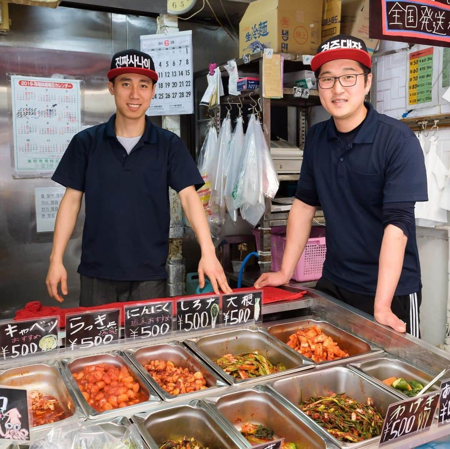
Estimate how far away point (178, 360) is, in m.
1.733
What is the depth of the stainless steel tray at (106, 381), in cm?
154.8
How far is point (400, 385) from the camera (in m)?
1.540
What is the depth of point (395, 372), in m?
1.658
